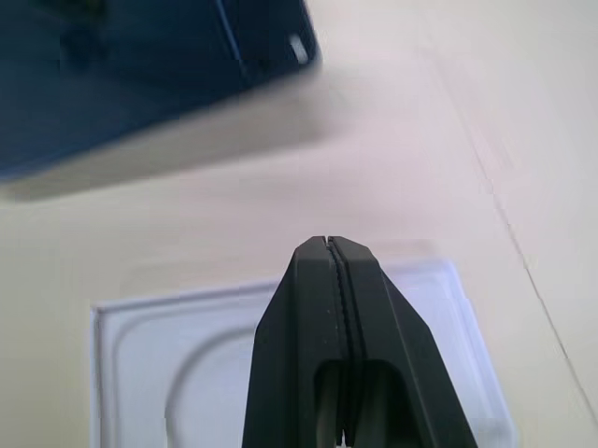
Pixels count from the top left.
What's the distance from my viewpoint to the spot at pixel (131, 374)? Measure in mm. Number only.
137
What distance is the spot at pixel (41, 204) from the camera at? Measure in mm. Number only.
152
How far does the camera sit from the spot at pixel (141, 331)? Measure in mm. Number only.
144
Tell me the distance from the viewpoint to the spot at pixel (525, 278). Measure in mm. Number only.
232
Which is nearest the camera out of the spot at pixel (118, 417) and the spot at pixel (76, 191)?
spot at pixel (118, 417)
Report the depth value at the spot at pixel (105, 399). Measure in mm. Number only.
131
